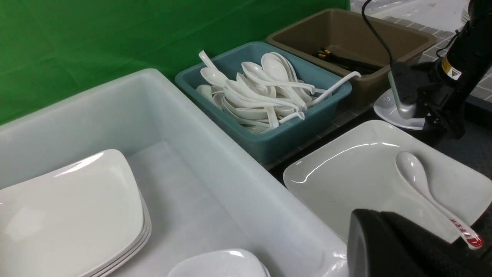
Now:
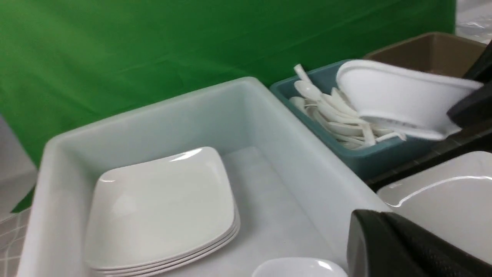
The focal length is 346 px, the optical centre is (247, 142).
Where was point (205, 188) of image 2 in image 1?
[112, 194]
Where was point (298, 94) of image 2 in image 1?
[205, 82]
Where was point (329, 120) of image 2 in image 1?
[236, 106]
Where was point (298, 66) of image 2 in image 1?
[202, 53]
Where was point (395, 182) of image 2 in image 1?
[300, 159]
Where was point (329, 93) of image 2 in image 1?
[235, 78]
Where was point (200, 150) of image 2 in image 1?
[102, 154]
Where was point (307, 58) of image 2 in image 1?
[211, 43]
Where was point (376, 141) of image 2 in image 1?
[279, 122]
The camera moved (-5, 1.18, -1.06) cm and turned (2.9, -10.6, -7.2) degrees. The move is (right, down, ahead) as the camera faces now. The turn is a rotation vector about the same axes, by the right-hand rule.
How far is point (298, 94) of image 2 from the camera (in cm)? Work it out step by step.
Same point in image 1: (205, 82)
Lens distortion: small
Corrected for the turn = (205, 82) rotated by (-2.9, 10.6, 7.2) degrees = (276, 99)
Disparity in x = 276 − 298 = -22 px
Pixels from centre = 276 − 247 = 29 px
Depth = (focal length × move right − pixels from centre × move ahead) / disparity = (346 × (-5) − 29 × (-1.06)) / (-22) = (-1730 − (-30.74)) / (-22) = -1699.26 / (-22) = 77.2 cm
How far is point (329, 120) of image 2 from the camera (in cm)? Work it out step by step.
Same point in image 1: (236, 106)
Lens distortion: small
Corrected for the turn = (236, 106) rotated by (-2.9, 10.6, 7.2) degrees = (304, 126)
Disparity in x = 304 − 329 = -25 px
Pixels from centre = 304 − 247 = 57 px
Depth = (focal length × move right − pixels from centre × move ahead) / disparity = (346 × (-5) − 57 × (-1.06)) / (-25) = (-1730 − (-60.42)) / (-25) = -1669.58 / (-25) = 66.8 cm
